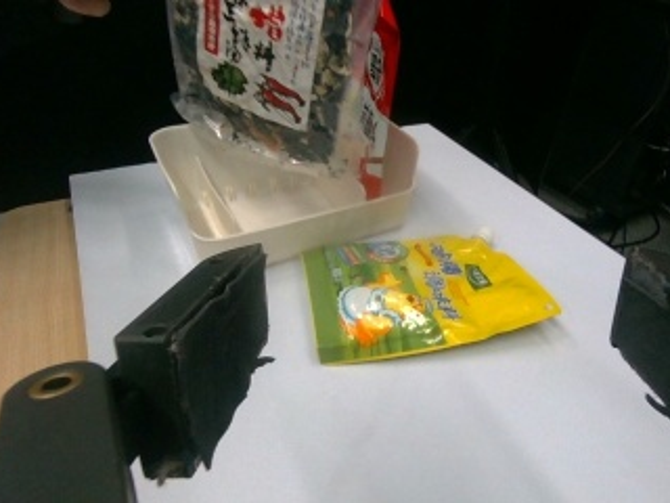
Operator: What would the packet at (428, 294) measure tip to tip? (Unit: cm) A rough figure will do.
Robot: ~20cm
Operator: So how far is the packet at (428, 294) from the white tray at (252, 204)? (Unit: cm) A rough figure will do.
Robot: ~22cm
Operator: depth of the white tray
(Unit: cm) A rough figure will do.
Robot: ~48cm
